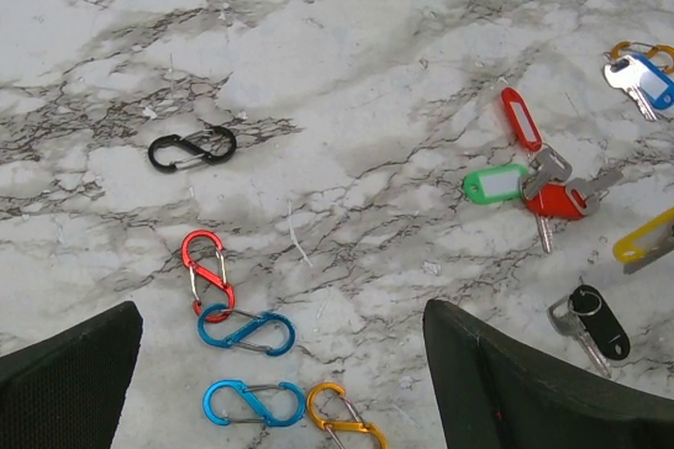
Operator: If a cover slid in from the right edge of the image, would the blue tag near [659, 88] be hidden after or before the green tag near [494, 184]?
[1] before
[2] after
Robot: [1]
Operator: Which edge of the green tag near [494, 184], left or right as the camera sees it, should a person grab to hold it at the end nearest the gripper?
[1] left
[2] right
Robot: [1]
Operator: In a list sorted by increasing x-coordinate, would an object exactly at the image centre come after or before the blue tag near [659, 88]?
[1] after
[2] before
Robot: [2]
Operator: Because of the red S-clip near [525, 127], which side of the frame is the safe lane, right or left?
[1] left
[2] right
Robot: [1]
